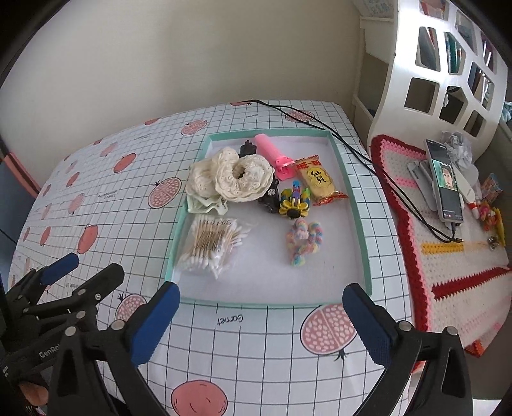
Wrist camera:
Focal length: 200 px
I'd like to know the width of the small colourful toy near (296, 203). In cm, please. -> 3.6 cm
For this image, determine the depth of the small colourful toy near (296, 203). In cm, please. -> 22.9 cm
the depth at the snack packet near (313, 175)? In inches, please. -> 10.3 in
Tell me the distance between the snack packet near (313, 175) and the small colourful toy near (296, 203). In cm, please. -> 6.3 cm
